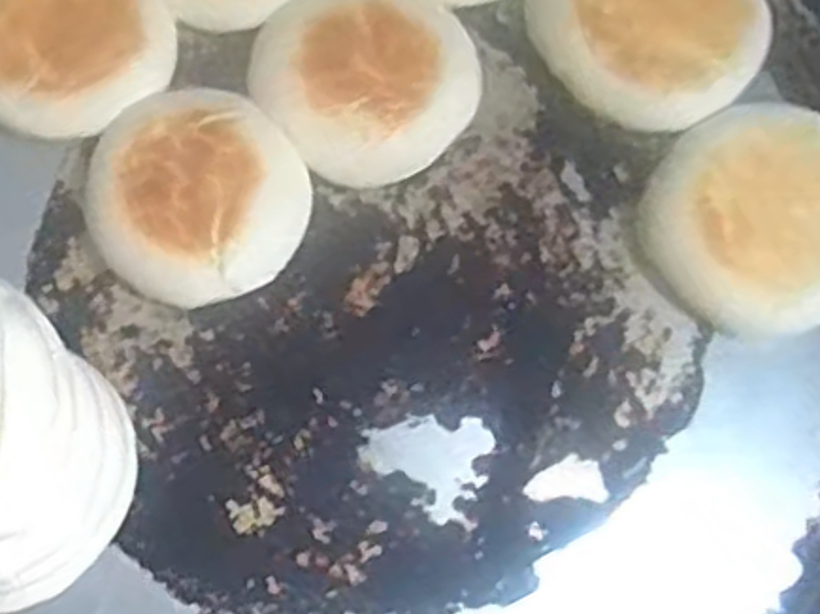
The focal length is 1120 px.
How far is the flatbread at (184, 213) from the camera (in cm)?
57.9
